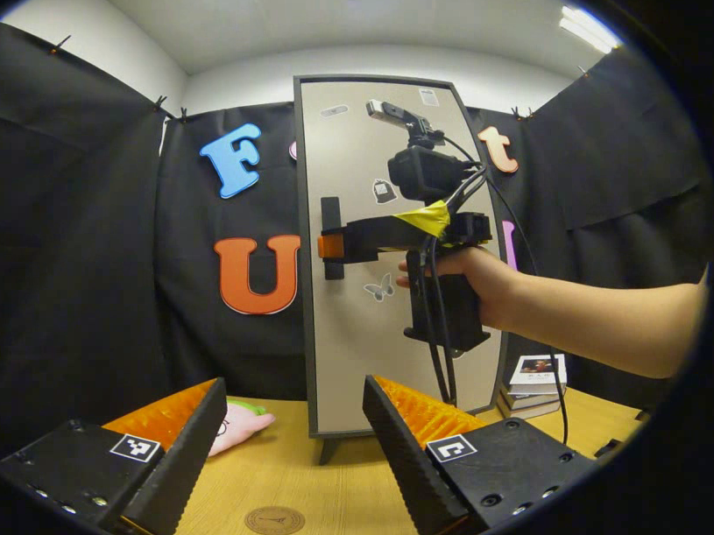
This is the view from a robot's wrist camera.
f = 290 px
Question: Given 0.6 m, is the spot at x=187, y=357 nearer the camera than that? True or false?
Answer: False

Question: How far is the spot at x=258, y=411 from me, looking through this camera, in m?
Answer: 0.571 m

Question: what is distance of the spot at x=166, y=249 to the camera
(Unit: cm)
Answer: 81.7 cm

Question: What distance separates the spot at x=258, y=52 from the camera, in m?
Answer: 1.303 m

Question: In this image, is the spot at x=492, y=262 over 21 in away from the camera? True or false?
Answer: False

